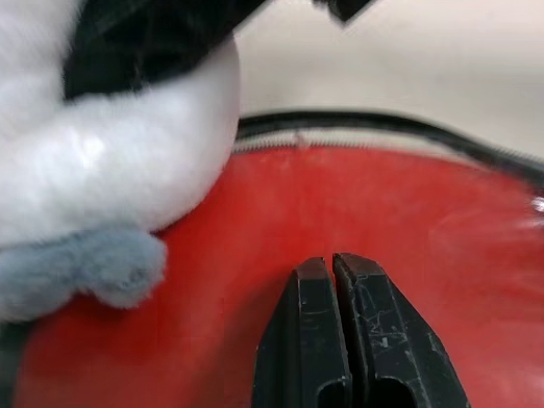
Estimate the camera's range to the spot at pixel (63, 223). 89mm.
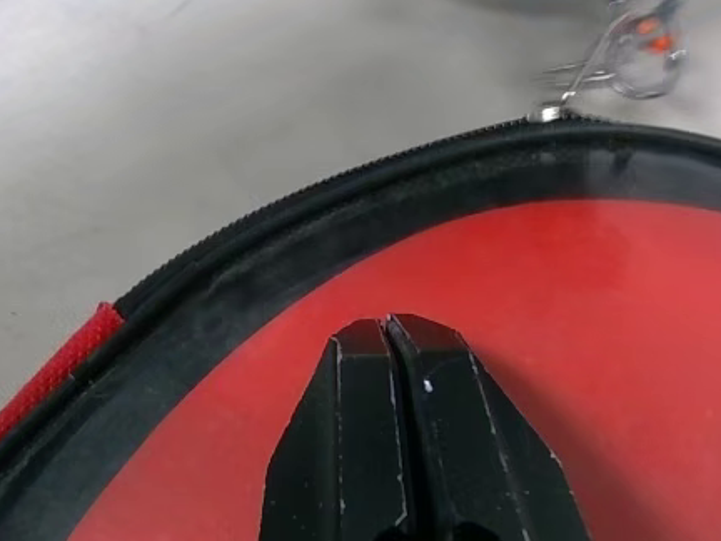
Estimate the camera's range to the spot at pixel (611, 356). 108mm.
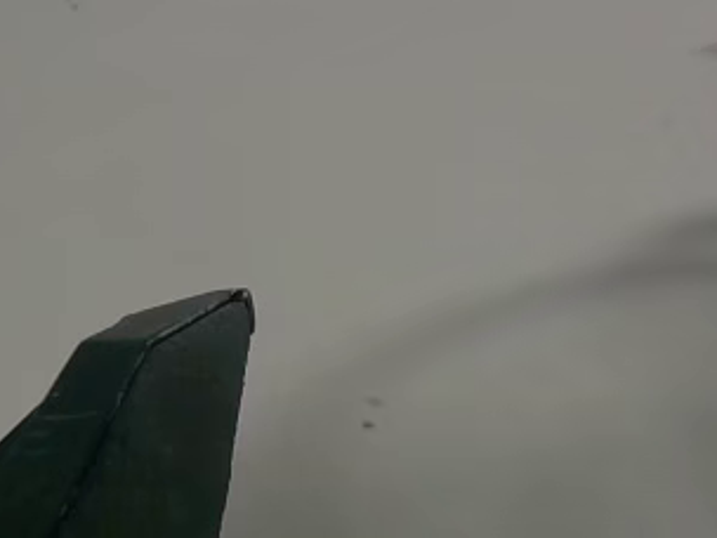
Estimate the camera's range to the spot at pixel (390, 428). 180mm.
